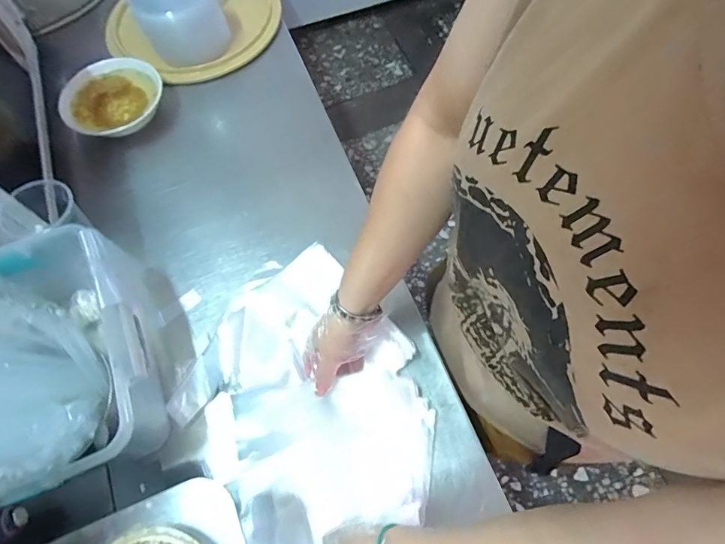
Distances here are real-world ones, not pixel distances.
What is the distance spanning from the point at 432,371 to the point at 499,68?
1.387ft

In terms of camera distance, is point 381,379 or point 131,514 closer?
point 131,514

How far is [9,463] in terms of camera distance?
1.212ft

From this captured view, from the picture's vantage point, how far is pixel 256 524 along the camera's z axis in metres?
0.48

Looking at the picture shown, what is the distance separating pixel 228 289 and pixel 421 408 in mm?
321

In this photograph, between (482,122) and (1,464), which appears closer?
(482,122)

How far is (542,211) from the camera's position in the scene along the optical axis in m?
0.23

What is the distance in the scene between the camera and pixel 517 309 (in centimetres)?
26.9

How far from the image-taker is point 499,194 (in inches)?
9.87

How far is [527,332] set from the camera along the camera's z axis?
0.875 feet

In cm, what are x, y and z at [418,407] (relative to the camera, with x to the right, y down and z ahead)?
(7.3, 17.5, 54.2)

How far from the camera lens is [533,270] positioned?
0.24 m

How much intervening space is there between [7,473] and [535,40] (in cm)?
51.6

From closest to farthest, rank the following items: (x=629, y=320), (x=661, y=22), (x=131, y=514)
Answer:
1. (x=661, y=22)
2. (x=629, y=320)
3. (x=131, y=514)

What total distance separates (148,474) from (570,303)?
21.00 inches

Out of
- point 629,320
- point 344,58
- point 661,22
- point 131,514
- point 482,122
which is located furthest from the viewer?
point 344,58

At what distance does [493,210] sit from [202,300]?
0.48 metres

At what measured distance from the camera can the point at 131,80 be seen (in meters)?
0.76

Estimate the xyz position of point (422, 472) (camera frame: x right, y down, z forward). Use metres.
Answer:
(0.074, 0.249, 0.519)

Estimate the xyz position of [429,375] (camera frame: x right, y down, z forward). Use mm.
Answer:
(92, 142, 574)

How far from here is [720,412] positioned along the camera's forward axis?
170mm

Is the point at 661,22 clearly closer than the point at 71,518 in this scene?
Yes

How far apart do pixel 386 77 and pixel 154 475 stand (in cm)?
180.8
